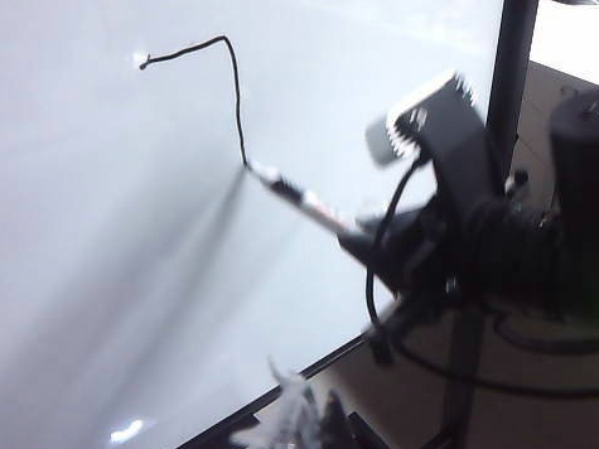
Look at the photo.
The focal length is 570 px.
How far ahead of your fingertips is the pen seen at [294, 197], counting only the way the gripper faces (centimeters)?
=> Looks like 28.7cm.
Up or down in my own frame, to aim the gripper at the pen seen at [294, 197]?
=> You'd move down.
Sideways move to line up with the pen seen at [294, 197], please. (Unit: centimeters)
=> Roughly 4.8cm left for the pen seen at [294, 197].
